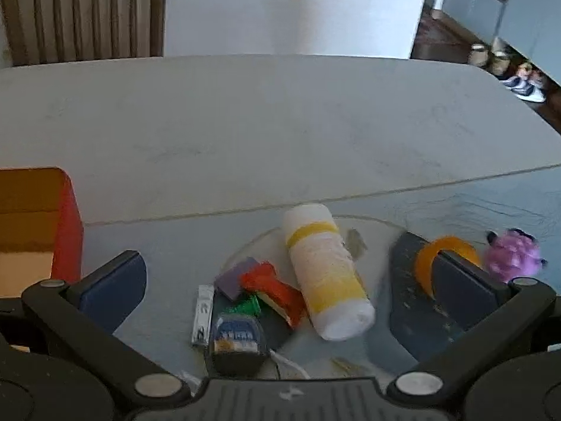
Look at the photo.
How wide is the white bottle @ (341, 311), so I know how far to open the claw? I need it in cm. ~4.3 centimeters.
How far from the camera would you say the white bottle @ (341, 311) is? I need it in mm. ~292 millimeters.
